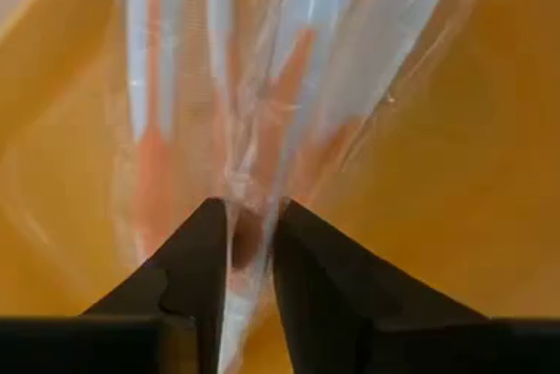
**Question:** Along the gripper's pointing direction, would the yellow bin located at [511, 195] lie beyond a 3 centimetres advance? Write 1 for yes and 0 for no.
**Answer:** 1

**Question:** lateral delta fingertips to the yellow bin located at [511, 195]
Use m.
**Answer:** right by 0.087

